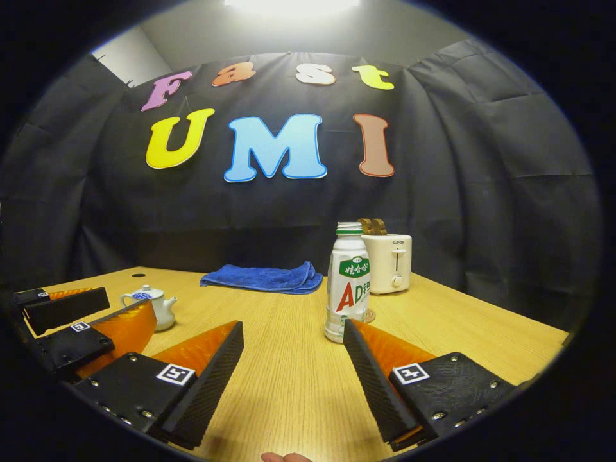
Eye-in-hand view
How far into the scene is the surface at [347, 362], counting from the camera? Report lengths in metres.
0.205 metres
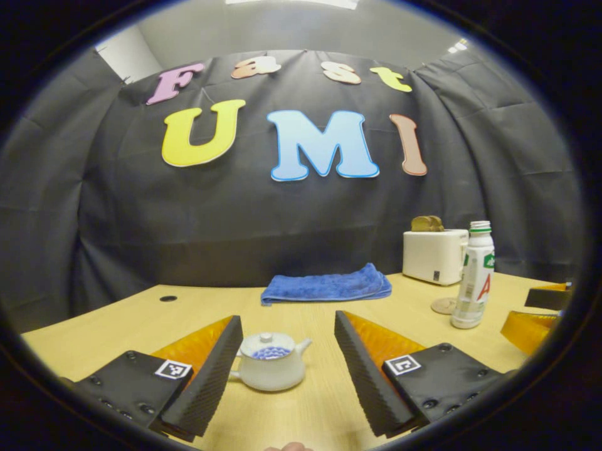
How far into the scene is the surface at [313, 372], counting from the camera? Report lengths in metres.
0.165 metres
